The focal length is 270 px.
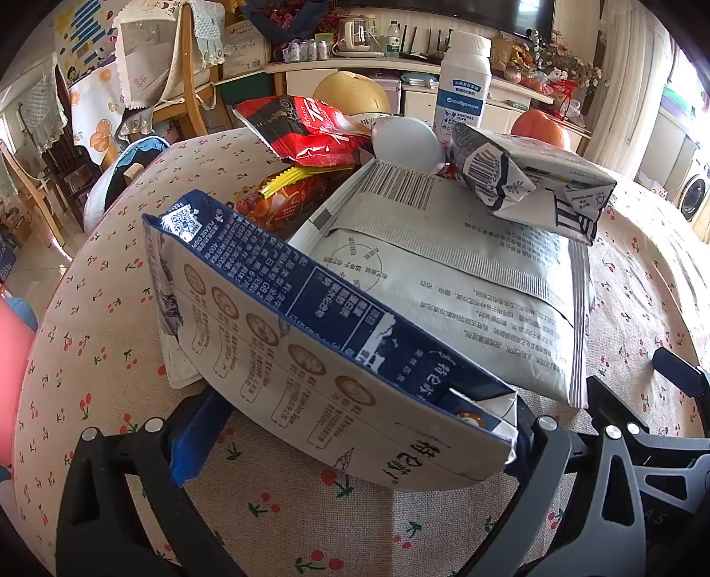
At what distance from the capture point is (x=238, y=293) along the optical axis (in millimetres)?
60

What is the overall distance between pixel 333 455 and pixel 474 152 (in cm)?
12.8

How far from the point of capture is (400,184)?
112 millimetres

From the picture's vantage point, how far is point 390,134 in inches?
5.22

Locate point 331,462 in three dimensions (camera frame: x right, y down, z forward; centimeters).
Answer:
(-0.6, 5.6, 7.5)

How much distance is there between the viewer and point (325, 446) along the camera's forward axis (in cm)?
7.2

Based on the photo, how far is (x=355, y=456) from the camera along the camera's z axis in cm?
7.0

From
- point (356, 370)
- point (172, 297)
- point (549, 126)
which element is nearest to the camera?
point (356, 370)

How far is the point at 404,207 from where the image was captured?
4.18 inches

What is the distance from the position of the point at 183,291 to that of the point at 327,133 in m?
0.115

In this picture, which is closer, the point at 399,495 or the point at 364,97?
the point at 399,495

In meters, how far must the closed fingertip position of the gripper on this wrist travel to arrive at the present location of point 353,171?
0.104

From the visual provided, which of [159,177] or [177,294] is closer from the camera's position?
[177,294]

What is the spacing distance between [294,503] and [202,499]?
0.042 m

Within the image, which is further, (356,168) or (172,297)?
(356,168)

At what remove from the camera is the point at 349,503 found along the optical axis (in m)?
0.081

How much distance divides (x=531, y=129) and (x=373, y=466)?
1.080 feet

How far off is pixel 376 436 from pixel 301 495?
0.176 feet

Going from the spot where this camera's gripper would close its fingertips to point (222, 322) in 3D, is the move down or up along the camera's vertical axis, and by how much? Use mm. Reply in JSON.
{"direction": "up", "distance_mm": 26}

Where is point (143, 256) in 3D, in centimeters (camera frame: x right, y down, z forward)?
(-15.9, -2.5, 16.3)

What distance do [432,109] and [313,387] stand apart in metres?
1.368

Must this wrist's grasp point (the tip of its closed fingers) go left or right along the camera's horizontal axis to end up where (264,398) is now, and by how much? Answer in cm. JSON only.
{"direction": "left", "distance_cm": 2.6}

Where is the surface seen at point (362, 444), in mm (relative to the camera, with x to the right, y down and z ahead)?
(3, 42, 66)

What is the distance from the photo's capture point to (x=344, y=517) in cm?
7.8

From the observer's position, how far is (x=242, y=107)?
12.8 cm

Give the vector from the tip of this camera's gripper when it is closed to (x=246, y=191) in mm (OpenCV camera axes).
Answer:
(-86, -117, 73)

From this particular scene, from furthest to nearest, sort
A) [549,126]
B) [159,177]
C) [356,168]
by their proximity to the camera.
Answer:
[159,177] > [549,126] > [356,168]
